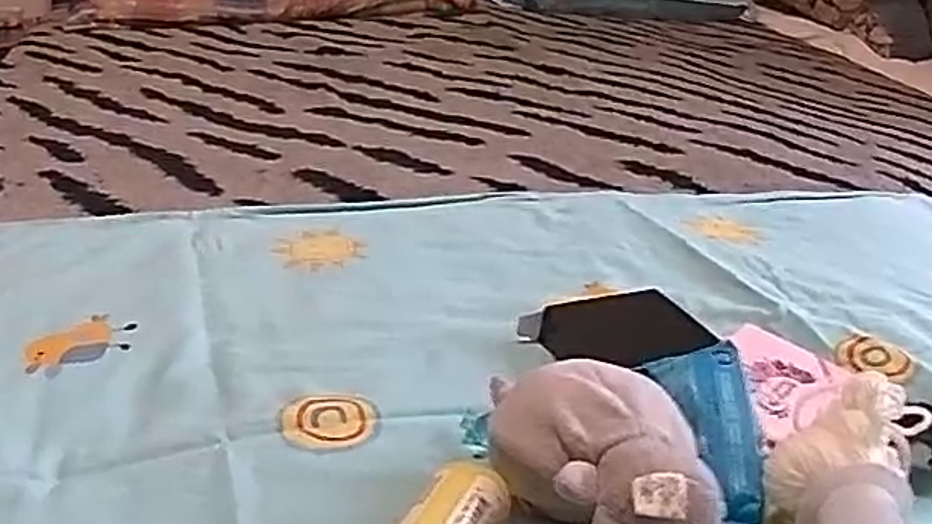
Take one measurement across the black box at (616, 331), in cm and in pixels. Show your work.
Physical size: about 8.6 cm
Endpoints: (534, 342), (699, 321)
Size in pixels = sqrt((699 - 534)^2 + (342 - 321)^2) = 166 px
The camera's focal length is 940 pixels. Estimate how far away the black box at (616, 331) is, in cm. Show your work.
Depth = focal length * physical size / size in pixels = 940 * 8.6 / 166 = 48.7 cm
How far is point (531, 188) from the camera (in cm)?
71.2
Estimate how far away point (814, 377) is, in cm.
41.2
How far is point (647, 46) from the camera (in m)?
1.391
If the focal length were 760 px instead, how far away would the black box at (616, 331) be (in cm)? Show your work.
Depth = focal length * physical size / size in pixels = 760 * 8.6 / 166 = 39.4 cm
